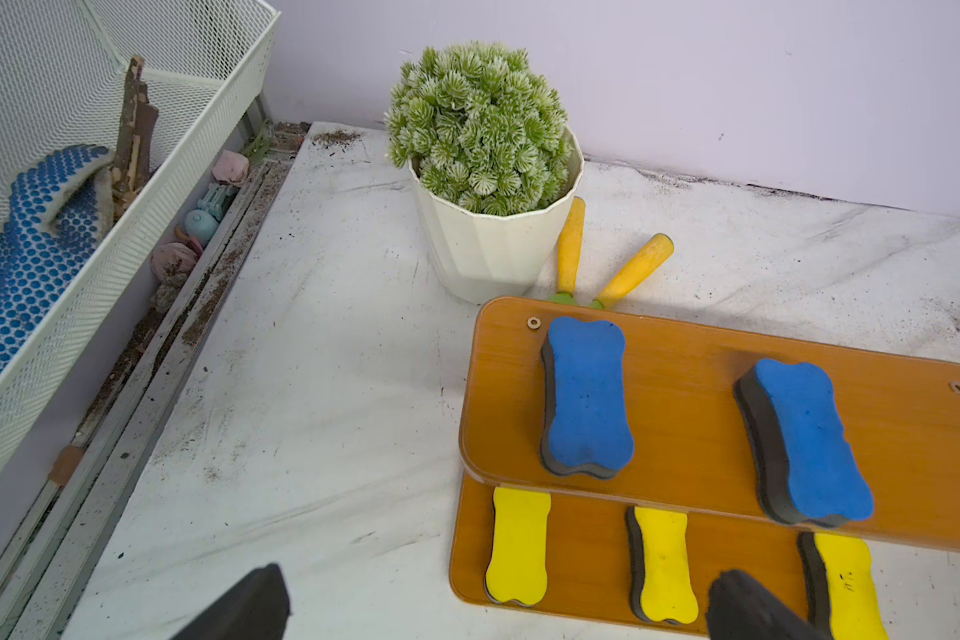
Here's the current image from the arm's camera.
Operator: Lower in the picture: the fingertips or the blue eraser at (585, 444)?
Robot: the fingertips
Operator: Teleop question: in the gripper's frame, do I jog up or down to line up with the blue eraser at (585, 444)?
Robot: down
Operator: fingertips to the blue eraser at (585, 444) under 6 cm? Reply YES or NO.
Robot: NO
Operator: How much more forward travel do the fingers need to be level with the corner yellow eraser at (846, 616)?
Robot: 11.8 cm
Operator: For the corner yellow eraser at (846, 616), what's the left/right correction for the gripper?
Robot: right: 22.4 cm
